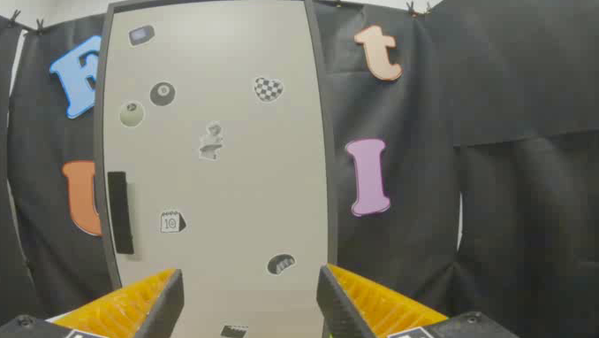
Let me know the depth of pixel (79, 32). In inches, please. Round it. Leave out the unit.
33
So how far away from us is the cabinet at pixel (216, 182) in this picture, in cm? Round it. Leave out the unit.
46
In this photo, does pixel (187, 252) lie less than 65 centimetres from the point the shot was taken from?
Yes.
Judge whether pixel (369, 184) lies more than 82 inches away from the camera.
No.
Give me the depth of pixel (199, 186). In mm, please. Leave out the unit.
452
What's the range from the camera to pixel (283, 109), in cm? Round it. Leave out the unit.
48
